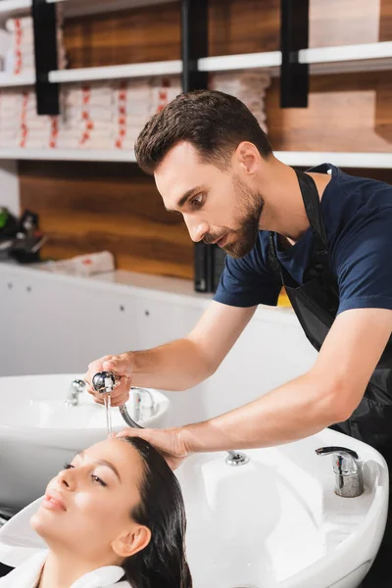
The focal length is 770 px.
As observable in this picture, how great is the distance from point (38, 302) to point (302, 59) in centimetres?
158

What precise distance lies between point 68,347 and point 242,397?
0.89 metres

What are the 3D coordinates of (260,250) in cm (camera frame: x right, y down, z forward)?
(13, -9, 162)

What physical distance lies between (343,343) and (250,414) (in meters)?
0.19

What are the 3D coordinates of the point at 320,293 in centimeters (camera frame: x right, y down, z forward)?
(25, 0, 156)

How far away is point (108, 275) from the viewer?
334cm

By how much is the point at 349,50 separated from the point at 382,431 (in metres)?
1.24

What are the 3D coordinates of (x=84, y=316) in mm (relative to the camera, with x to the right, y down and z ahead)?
(-458, 91, 3172)

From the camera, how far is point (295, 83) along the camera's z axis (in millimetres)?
2471

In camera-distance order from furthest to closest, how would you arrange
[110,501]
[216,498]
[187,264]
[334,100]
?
[187,264] > [334,100] > [216,498] > [110,501]

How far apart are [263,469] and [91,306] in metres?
1.78

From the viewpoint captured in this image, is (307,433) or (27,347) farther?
(27,347)

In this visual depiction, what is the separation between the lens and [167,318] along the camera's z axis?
9.55 ft

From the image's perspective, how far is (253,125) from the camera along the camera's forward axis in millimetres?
1434

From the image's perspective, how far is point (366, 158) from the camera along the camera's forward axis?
2320mm

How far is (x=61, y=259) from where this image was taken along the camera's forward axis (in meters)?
3.76

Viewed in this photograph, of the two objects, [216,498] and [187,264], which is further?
[187,264]

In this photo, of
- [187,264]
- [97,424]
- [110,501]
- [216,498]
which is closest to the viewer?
[110,501]

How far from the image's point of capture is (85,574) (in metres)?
1.11

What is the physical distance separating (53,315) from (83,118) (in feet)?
2.74

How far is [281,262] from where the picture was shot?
157 centimetres

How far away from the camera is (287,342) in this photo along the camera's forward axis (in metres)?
2.56

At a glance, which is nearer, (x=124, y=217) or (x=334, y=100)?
(x=334, y=100)
